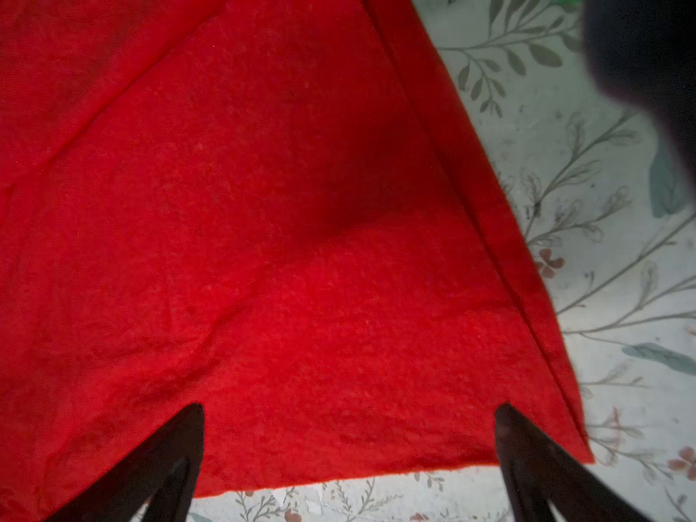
Q: More than 200 millimetres between the camera and the spot at pixel (695,254)?
A: no
Q: Am I right that the spot at pixel (261,249) is closer to the camera than the spot at pixel (27,307), or not?
A: yes
Q: Compute the depth of the spot at pixel (549,347) in camera coordinates. (in mm) No need to be exact. Don't use digits.
A: one hundred thirty-four millimetres
Q: distance camera the spot at pixel (657,154)
(in mm) No need to be exact. Don't use digits.
A: one hundred eleven millimetres
